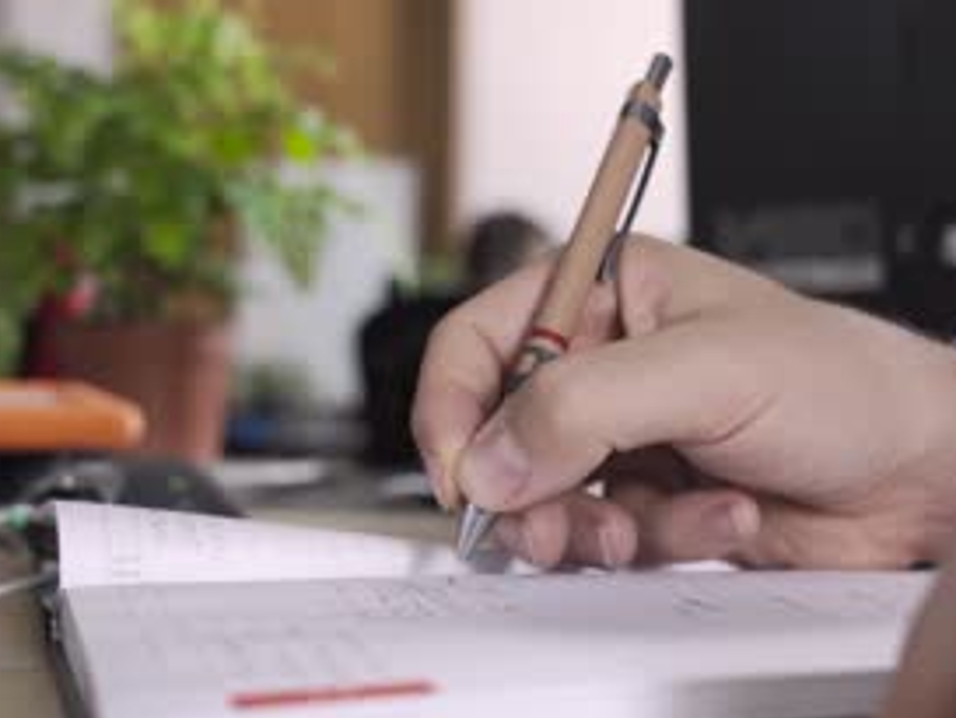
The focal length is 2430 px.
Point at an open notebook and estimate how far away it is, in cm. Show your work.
Position in the image: (435, 660)
Edge pixels: (64, 653), (891, 660)
Apparent size = sqrt((891 - 64)^2 + (660 - 653)^2) = 827 px
Actual size ≈ 15.9 cm
Distance from the camera = focal length * actual size / apparent size = 2430 * 15.9 / 827 = 46.7 cm
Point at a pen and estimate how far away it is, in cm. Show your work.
Position in the image: (586, 250)
Edge pixels: (460, 555), (667, 57)
Apparent size = sqrt((667 - 460)^2 + (555 - 57)^2) = 539 px
Actual size ≈ 14.4 cm
Distance from the camera = focal length * actual size / apparent size = 2430 * 14.4 / 539 = 64.9 cm
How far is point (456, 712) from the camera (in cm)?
44.4
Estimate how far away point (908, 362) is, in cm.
65.5
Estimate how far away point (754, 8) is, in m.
0.850
